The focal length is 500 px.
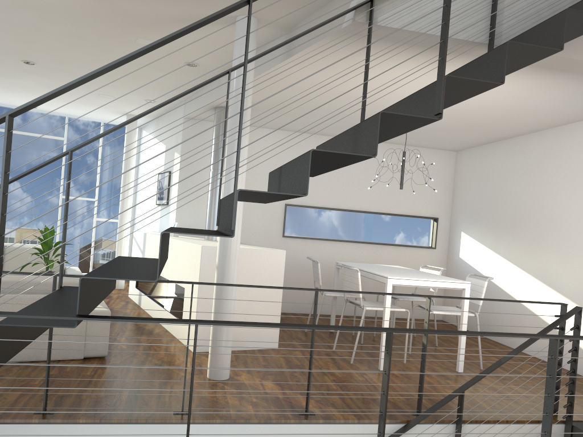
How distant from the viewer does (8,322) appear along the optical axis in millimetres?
1624

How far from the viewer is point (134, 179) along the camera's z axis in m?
7.95

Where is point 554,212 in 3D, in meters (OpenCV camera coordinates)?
(2.46, -0.18, 4.73)

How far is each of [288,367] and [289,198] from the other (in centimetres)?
212

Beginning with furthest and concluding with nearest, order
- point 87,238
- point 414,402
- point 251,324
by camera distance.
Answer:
point 87,238 → point 414,402 → point 251,324

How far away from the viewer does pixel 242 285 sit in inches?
108

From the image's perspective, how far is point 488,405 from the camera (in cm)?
327

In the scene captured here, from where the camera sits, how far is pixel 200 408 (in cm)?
273

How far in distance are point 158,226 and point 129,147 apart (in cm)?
127

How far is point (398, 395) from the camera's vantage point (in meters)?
3.31

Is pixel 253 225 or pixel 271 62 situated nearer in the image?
pixel 271 62

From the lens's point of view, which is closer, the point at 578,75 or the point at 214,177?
the point at 578,75

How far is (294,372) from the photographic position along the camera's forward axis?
3.64m

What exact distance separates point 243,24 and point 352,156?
6.15 ft

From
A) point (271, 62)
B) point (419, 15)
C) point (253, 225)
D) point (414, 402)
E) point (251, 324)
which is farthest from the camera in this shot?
point (253, 225)

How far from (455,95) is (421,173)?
443 cm

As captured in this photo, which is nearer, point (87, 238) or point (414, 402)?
point (414, 402)

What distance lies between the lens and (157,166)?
683cm

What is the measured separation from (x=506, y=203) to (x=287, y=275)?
2606 millimetres

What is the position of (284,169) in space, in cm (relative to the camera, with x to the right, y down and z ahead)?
(-3, -28, 224)

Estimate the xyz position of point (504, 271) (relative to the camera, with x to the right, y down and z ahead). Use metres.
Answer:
(2.27, 0.43, 5.38)

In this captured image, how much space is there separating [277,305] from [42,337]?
180 cm

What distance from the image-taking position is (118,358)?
11.9 ft
